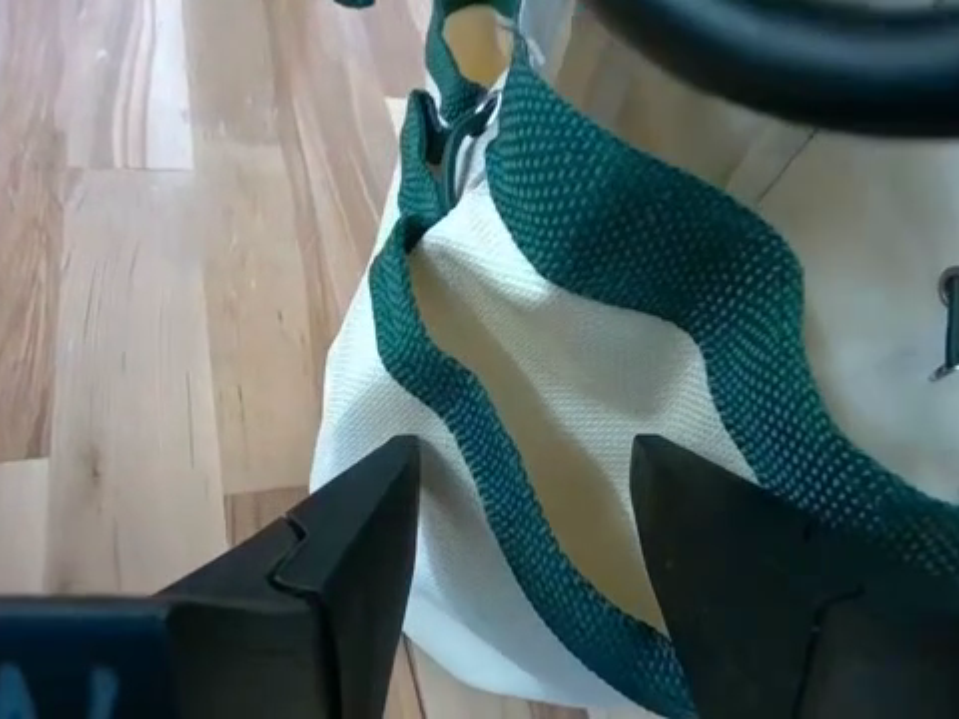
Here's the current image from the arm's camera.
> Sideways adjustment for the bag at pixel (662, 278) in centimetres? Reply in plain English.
It's 1.6 cm right.
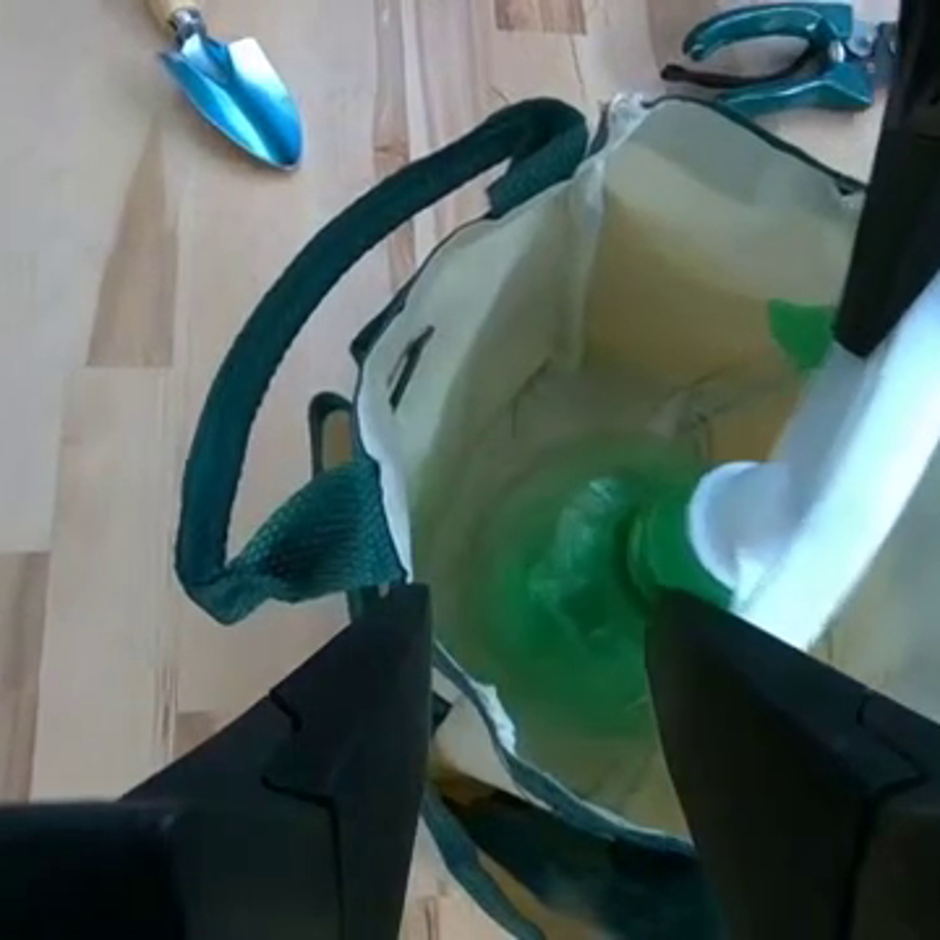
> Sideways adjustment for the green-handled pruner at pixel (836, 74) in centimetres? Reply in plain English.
It's 16.4 cm right.
